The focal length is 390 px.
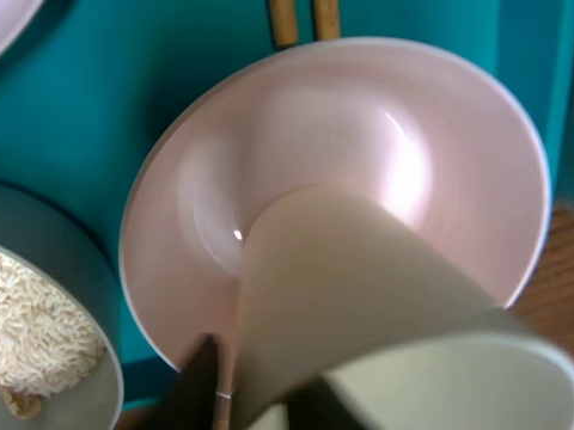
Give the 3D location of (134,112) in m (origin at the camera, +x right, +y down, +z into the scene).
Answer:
(-0.053, -0.035, 0.130)

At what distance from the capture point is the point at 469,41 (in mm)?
137

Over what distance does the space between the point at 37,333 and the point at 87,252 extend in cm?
4.7

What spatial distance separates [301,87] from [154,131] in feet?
0.176

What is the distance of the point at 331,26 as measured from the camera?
0.410 ft

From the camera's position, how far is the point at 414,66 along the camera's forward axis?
96 mm

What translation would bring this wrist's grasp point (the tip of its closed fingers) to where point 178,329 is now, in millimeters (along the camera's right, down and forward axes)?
(-26, 3, 30)

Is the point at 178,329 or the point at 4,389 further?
the point at 4,389

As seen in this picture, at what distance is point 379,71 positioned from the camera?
0.104m

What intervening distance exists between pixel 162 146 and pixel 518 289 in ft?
0.371

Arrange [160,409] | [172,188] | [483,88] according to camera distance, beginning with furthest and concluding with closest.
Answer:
[172,188], [483,88], [160,409]

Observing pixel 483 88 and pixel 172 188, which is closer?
pixel 483 88

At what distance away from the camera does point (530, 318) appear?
0.210 m

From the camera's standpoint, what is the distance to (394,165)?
0.456 ft

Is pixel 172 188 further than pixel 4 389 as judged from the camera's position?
No

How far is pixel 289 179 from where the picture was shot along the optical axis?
0.142m

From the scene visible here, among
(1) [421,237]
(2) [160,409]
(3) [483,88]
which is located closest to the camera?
(2) [160,409]

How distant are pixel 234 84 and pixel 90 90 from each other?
0.069 meters

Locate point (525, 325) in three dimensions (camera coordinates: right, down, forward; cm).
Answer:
(12.1, 5.6, 20.7)

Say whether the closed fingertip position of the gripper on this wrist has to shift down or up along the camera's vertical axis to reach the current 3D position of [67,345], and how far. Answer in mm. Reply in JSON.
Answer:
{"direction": "down", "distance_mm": 20}

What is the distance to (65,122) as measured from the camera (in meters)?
0.128

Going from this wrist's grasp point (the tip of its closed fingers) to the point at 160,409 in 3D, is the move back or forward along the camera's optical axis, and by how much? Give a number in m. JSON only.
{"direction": "back", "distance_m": 0.033}

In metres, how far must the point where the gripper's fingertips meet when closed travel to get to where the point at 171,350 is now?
0.037

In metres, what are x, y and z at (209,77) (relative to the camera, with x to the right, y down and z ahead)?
(-0.026, -0.047, 0.129)

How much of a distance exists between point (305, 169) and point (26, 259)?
92 mm

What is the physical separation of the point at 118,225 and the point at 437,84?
12.0cm

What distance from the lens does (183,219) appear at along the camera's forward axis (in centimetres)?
13.3
